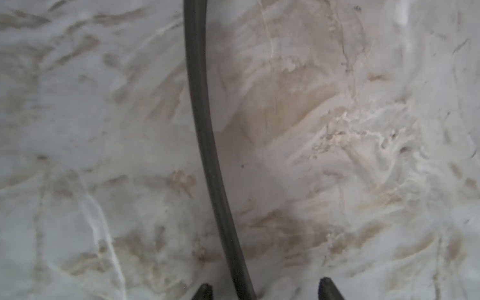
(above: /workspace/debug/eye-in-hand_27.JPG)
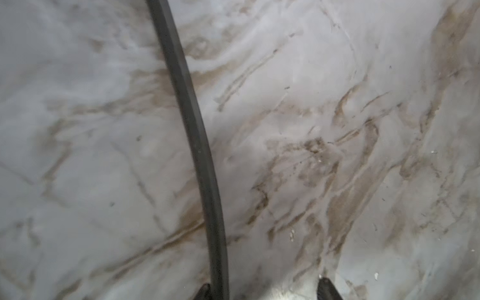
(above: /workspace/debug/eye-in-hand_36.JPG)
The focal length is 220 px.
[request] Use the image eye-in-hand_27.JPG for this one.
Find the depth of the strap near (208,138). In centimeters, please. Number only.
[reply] 10.3
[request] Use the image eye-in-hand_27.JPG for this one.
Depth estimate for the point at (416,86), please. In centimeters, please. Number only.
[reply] 11.1
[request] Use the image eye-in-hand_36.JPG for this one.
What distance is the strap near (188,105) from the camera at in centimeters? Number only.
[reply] 9.7
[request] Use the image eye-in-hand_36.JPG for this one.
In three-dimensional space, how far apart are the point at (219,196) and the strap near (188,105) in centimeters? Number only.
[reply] 3.9
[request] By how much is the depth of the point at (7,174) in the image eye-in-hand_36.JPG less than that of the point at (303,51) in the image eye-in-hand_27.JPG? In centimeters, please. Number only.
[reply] 2.6
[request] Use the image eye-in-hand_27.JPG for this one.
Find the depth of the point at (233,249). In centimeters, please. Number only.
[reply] 9.7
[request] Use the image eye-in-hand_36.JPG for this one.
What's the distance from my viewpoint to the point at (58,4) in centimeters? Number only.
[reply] 9.1
